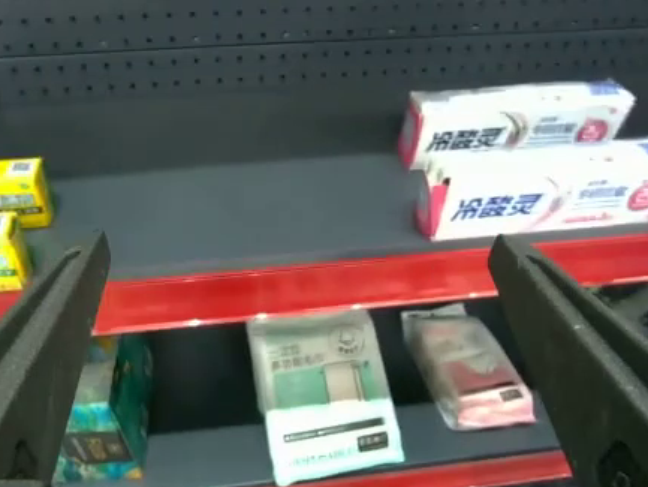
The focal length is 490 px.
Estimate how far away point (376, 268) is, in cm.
36.6
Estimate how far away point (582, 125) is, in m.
0.435
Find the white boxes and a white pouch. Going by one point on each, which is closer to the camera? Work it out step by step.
White boxes: at (551, 185), depth: about 34.6 cm
White pouch: at (322, 399), depth: about 64.0 cm
Compare the depths: 34.6 < 64.0
Closer: white boxes
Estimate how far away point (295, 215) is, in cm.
39.9
